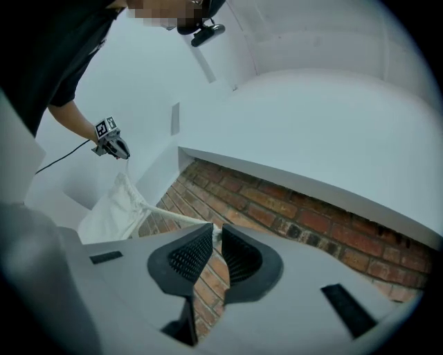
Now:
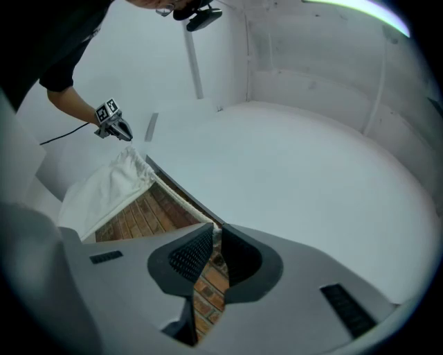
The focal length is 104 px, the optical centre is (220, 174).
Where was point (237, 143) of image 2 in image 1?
[271, 106]
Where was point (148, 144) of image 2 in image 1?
[176, 136]
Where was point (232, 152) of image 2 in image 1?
[272, 114]
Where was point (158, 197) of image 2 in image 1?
[201, 183]
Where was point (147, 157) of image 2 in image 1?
[179, 148]
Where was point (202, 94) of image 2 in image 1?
[214, 77]
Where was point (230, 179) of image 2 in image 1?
[284, 136]
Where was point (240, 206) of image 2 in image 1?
[309, 157]
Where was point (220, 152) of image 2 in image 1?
[258, 118]
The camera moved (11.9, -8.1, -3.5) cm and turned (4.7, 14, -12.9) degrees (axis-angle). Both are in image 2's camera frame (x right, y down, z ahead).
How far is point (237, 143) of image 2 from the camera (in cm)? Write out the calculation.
In image 1: (271, 106)
Lens distortion: too large to triangulate
Depth ≈ 58.9 cm
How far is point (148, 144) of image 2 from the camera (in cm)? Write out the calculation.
In image 1: (176, 136)
Lens distortion: too large to triangulate
Depth ≈ 66.5 cm
